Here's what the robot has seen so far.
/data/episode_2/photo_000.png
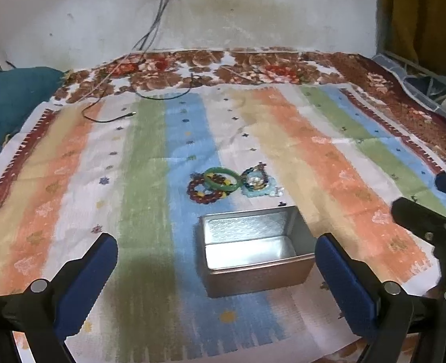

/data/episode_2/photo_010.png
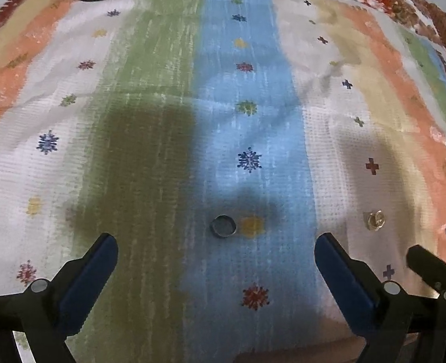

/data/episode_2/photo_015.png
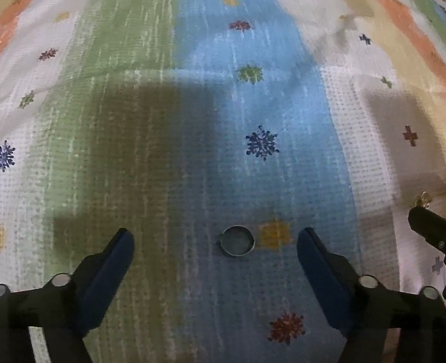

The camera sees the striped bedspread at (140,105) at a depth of 154 millimeters.
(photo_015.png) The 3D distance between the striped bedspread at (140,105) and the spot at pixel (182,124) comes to 33 millimeters.
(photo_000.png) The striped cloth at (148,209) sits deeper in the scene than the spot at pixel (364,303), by 344 millimeters.
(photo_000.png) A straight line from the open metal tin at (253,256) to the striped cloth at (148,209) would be 196 millimeters long.
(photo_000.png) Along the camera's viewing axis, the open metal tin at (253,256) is 347 millimeters out.
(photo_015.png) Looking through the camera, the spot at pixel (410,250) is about 139 millimeters away.
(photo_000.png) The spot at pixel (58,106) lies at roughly 752 millimeters from the camera.
